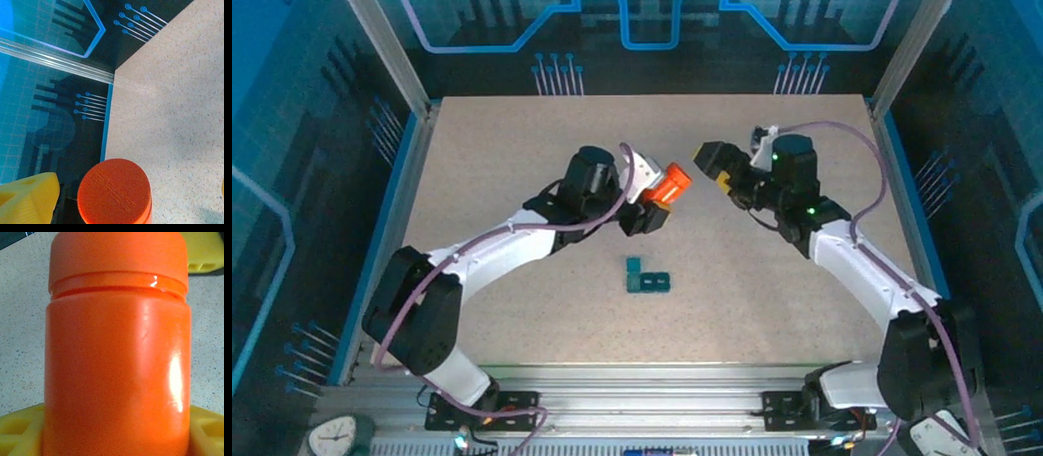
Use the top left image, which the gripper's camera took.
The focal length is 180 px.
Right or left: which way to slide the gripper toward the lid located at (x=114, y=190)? From what I can see, left.
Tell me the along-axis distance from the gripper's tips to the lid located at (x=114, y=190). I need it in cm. Estimated 1.9 centimeters.
